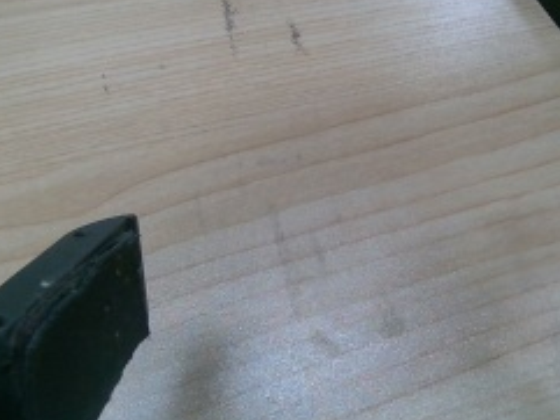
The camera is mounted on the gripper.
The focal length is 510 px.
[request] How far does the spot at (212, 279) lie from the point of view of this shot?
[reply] approx. 5.0 inches
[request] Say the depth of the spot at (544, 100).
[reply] approx. 5.8 inches
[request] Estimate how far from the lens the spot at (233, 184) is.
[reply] approx. 5.6 inches
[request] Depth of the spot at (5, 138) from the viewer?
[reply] approx. 6.2 inches
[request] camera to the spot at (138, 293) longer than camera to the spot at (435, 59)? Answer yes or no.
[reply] no
